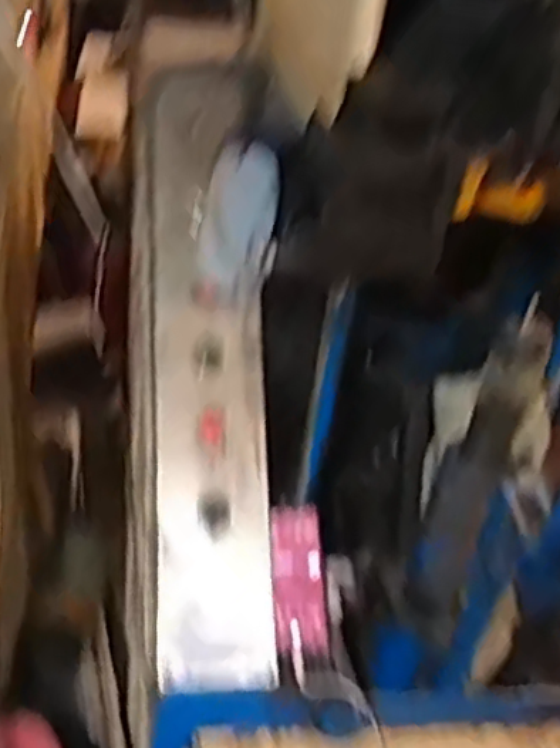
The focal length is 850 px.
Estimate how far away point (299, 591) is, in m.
0.967
